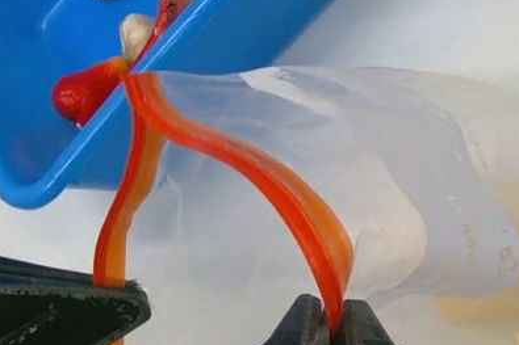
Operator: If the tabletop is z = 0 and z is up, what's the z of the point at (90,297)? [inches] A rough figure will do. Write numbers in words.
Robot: nine inches
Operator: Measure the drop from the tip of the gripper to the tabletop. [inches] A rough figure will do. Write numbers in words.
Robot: ten inches
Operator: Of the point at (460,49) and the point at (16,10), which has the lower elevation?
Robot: the point at (460,49)
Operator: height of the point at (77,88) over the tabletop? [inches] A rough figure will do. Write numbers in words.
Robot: two inches
